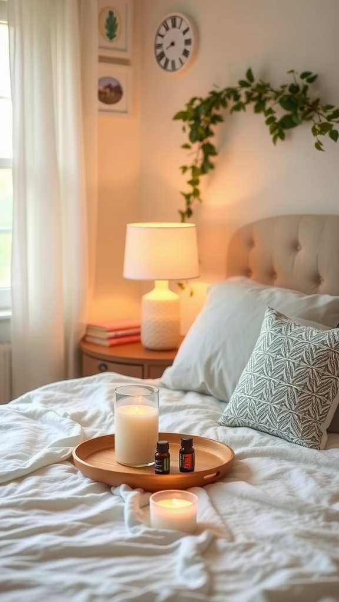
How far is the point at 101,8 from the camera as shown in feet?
11.2

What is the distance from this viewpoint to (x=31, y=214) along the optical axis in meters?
3.21

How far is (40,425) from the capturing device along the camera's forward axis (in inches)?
84.4

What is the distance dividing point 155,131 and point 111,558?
8.35 feet

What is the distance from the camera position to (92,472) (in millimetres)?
1746

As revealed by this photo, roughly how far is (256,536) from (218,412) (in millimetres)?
849

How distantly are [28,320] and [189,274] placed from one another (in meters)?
0.74

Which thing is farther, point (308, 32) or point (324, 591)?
point (308, 32)

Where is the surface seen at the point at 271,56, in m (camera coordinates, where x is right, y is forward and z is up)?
(0.40, 2.95, 0.97)

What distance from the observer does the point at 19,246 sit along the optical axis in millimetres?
3166

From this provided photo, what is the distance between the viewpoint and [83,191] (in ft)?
10.8

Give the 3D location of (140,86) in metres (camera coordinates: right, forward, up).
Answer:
(-0.14, 3.63, 1.05)

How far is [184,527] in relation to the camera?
4.83 ft

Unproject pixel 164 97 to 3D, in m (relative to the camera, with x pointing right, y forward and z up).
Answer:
(-0.02, 3.51, 0.96)

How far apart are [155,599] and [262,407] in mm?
927

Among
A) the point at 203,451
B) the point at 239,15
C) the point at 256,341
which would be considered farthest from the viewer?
the point at 239,15

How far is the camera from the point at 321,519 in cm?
155

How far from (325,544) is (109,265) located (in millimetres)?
2385

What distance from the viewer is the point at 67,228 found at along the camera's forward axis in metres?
3.32

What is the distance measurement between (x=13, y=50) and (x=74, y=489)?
2041 millimetres

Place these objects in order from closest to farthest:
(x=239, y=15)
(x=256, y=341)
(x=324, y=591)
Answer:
(x=324, y=591) < (x=256, y=341) < (x=239, y=15)

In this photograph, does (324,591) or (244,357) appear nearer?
(324,591)

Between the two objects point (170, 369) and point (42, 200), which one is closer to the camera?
point (170, 369)
